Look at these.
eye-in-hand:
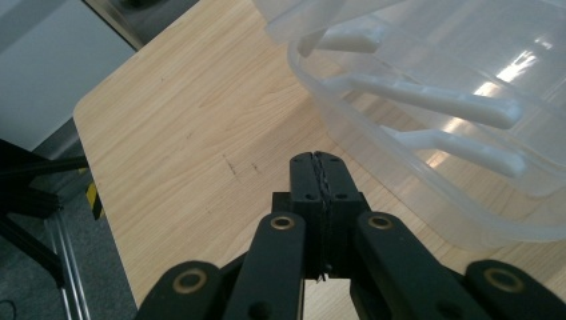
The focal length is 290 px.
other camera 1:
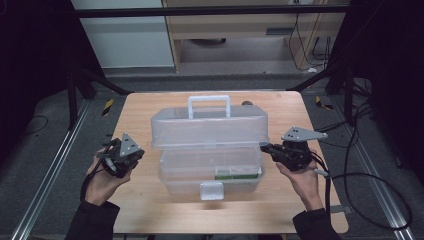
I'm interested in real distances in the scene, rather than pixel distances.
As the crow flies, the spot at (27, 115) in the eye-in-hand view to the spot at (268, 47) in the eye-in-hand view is 138.2 cm.
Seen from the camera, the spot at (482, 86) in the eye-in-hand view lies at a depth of 25.0 cm.
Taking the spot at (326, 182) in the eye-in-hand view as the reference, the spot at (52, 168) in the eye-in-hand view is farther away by 103.8 cm.
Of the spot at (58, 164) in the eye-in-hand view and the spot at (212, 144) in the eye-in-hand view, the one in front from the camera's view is the spot at (212, 144) in the eye-in-hand view.
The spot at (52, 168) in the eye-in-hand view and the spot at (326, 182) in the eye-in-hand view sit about 138.7 cm from each other.
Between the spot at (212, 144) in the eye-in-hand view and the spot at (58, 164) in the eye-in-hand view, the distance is 115.6 cm.
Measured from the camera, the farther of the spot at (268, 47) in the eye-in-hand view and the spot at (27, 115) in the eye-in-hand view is the spot at (27, 115) in the eye-in-hand view.
